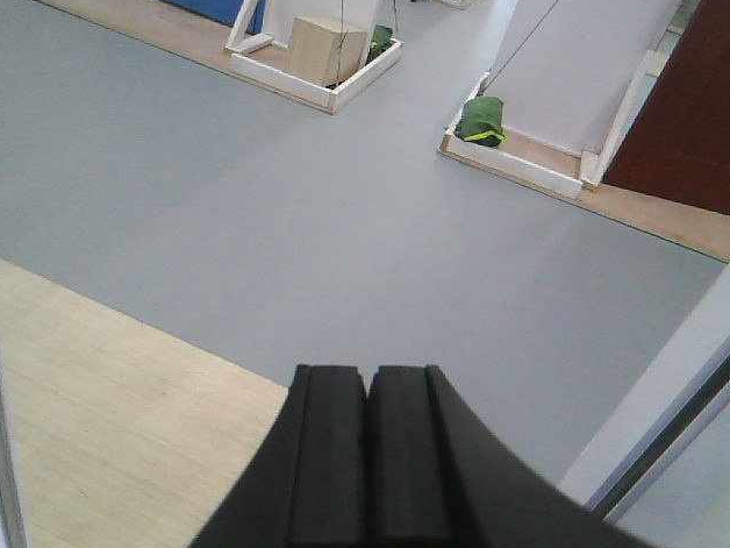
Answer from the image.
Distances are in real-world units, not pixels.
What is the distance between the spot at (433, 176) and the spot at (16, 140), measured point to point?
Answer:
1.46 metres
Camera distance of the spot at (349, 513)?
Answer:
0.08 metres
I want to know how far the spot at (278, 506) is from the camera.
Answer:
0.08 metres
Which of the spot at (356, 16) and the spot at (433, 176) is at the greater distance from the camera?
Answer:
the spot at (356, 16)
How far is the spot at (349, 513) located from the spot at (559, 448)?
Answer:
1.42 metres
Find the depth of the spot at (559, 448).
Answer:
1.37 metres
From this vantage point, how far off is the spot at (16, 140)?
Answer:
1.82 metres
